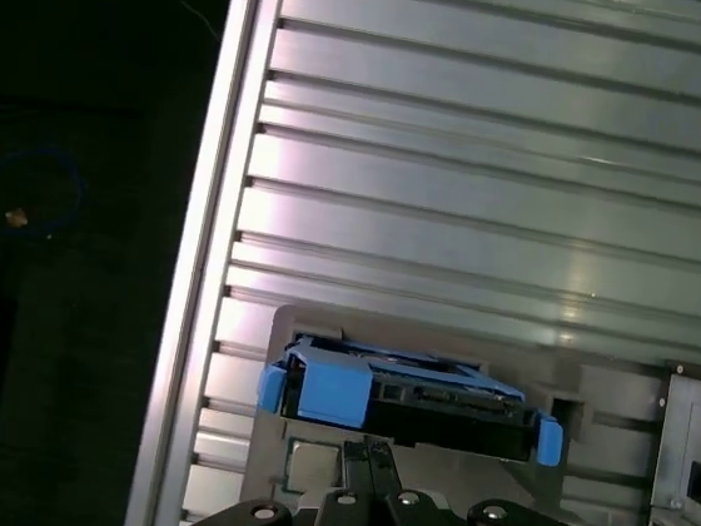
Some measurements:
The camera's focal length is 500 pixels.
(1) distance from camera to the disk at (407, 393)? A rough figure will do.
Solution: Estimated at 20 centimetres.
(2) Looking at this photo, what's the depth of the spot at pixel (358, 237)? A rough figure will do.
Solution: The depth is 35 centimetres.
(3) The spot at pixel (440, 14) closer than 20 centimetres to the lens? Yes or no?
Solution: no
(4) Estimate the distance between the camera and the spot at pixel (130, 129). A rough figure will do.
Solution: Depth: 115 centimetres.
